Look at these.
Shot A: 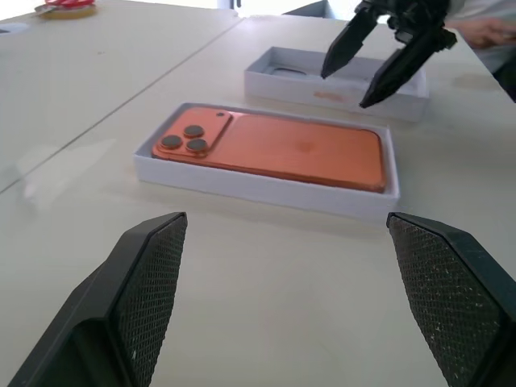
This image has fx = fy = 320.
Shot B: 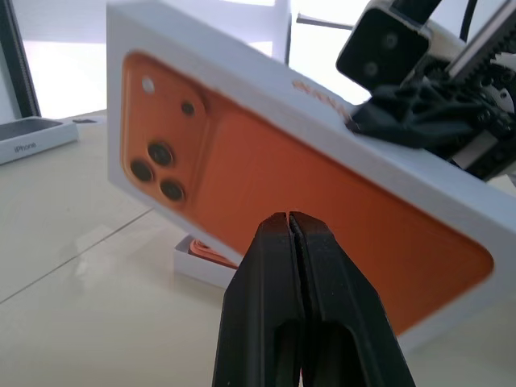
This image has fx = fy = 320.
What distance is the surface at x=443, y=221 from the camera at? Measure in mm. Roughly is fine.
110

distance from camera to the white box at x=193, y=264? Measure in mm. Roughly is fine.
252

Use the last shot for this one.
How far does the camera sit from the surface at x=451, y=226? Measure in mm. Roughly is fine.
110

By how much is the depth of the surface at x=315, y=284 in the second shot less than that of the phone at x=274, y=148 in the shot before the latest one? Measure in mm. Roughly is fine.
172

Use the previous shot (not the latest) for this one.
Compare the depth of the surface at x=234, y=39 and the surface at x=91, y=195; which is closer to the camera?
surface at x=91, y=195

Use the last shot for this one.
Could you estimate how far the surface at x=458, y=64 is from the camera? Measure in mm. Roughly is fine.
144

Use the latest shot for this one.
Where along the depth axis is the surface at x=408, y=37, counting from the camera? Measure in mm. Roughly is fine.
155

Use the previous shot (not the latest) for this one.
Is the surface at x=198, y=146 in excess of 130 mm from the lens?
Yes.

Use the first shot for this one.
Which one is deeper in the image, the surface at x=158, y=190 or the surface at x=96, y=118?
surface at x=96, y=118

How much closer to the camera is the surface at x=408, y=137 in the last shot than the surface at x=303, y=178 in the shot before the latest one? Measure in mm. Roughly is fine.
92

